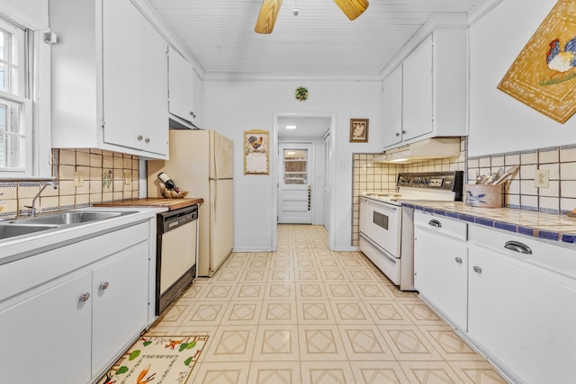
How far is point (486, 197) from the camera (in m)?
1.776
